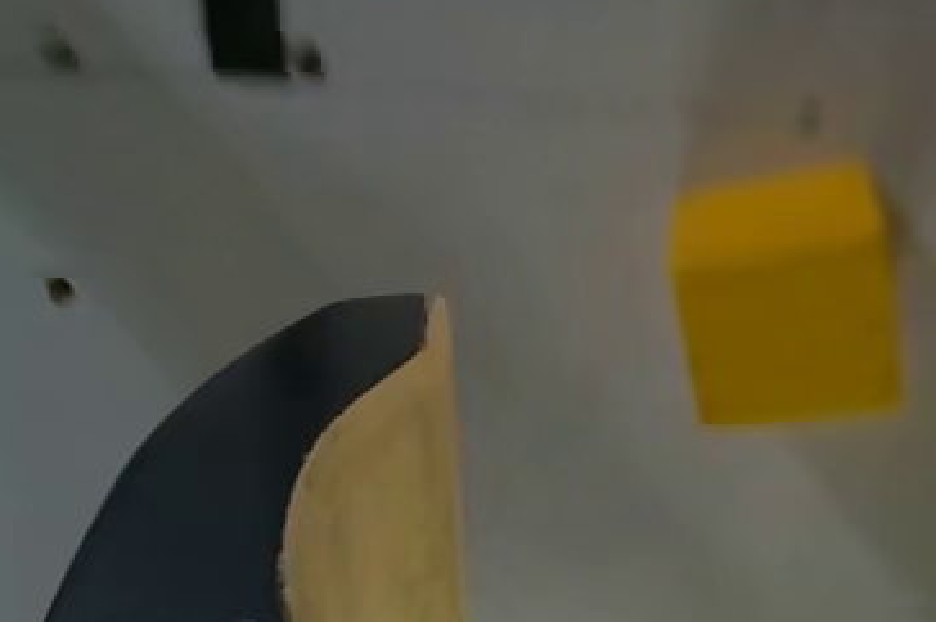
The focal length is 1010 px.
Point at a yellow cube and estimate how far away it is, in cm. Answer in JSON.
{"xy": [785, 284], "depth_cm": 19.6}
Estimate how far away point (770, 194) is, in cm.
21.6
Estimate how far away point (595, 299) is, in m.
0.250
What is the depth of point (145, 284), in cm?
28.0
